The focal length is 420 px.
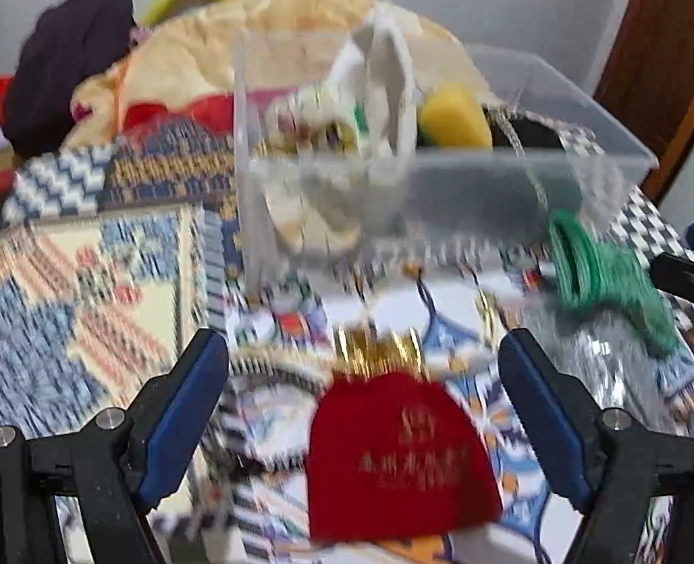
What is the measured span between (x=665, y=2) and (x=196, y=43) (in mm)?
2215

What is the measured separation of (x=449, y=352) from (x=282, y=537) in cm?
11.6

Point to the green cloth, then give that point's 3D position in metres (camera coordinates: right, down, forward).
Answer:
[606,276], at (0.137, 0.001, 0.190)

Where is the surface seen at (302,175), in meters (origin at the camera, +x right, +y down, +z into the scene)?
(-0.017, -0.041, 0.158)

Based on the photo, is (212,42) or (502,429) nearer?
(502,429)

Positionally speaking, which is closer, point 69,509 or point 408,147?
point 69,509

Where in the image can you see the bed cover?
(94,289)

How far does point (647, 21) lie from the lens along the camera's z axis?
142.3 cm

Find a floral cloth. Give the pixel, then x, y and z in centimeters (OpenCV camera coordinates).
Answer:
(316, 120), at (-1.5, -7.7, 18.8)

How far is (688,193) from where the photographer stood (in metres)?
1.058

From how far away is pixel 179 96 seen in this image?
559 millimetres

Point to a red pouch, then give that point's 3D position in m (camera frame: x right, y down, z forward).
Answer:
(400, 453), at (0.019, 0.064, 0.143)

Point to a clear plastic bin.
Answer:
(601,167)

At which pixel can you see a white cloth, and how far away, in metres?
(383, 86), 0.216 metres

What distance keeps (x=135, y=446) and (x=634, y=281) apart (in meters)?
0.256

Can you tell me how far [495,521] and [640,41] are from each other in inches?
96.05

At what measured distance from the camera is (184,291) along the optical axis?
0.204 m

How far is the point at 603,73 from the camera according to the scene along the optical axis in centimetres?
185.6

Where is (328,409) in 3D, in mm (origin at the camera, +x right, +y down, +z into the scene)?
(-7, 50, 157)

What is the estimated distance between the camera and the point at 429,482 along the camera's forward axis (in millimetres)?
141

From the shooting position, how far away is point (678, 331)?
0.720 feet

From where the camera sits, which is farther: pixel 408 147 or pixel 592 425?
pixel 408 147

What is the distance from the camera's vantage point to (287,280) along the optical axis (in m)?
0.215
